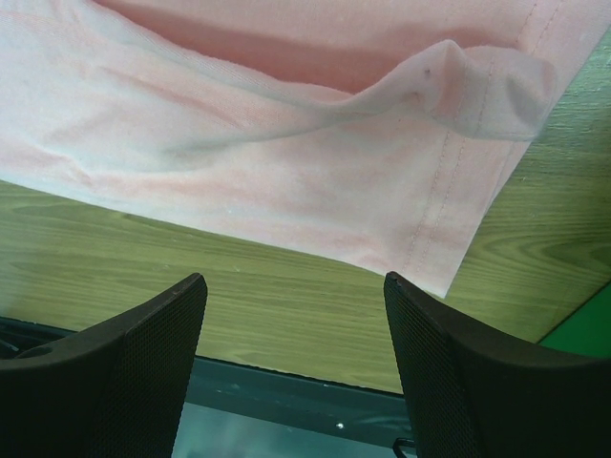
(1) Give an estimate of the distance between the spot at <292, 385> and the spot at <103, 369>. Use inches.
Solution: 12.3 inches
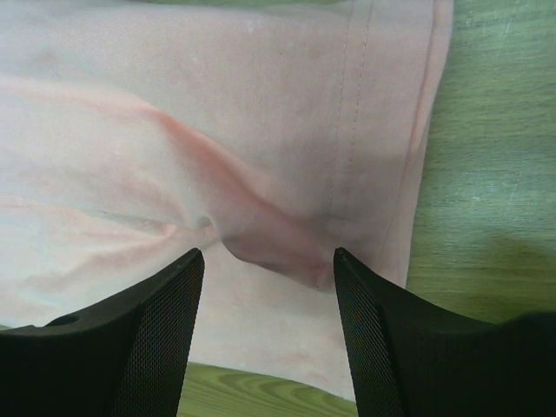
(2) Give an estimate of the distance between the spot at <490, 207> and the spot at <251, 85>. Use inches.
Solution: 4.2 inches
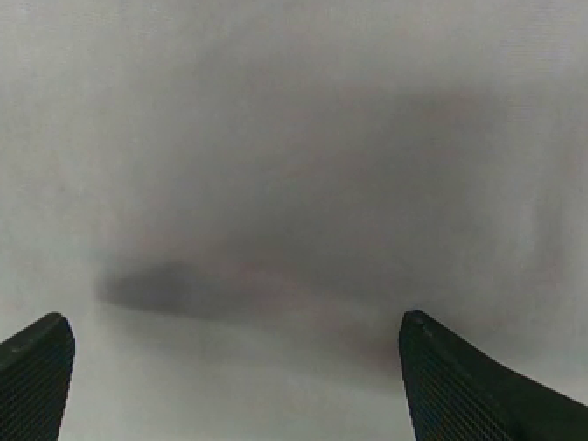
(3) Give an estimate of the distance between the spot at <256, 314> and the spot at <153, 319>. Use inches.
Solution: 1.0 inches
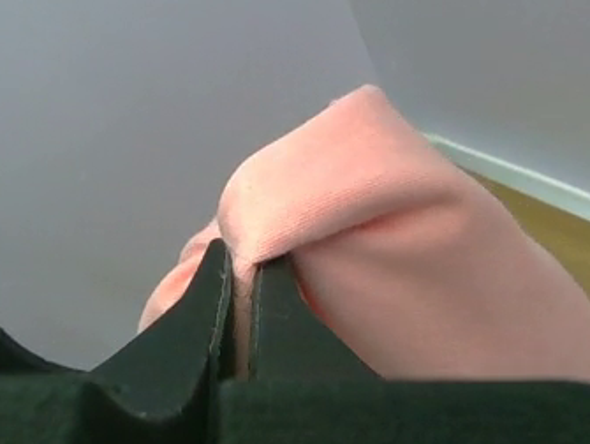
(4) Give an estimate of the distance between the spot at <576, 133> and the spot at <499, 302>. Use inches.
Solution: 25.7 inches
